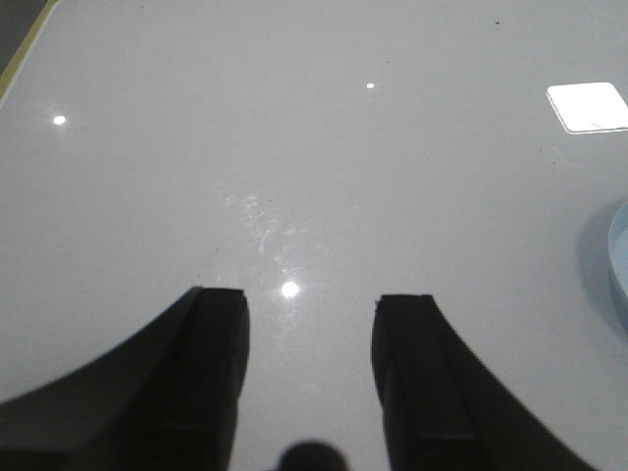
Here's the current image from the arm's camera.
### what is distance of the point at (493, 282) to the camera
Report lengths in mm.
389 mm

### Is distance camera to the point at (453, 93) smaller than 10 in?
no

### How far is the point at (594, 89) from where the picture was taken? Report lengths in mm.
533 mm

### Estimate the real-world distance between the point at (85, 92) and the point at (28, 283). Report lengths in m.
0.263 m

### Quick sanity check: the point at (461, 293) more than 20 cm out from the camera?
yes

